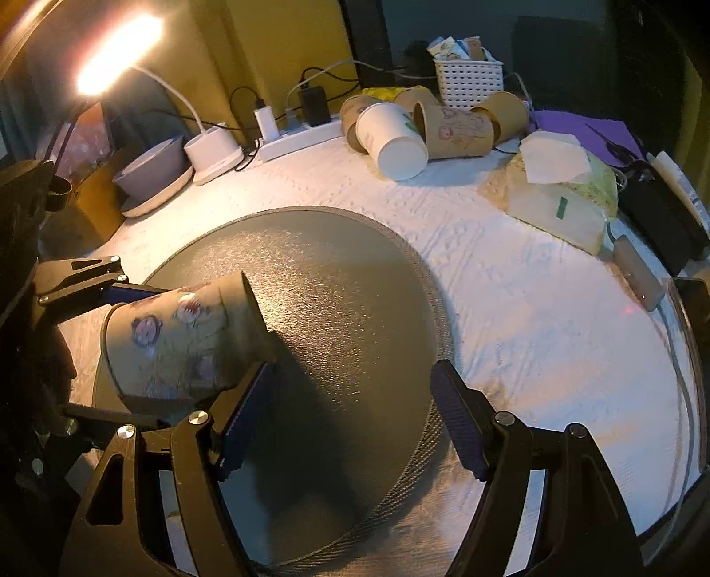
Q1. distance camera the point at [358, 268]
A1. About 18.8 cm

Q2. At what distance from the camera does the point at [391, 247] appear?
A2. About 19.5 cm

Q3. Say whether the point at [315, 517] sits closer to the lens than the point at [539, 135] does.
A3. Yep

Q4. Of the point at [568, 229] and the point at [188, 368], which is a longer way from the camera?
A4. The point at [568, 229]

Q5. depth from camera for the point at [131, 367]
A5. About 9.4 cm

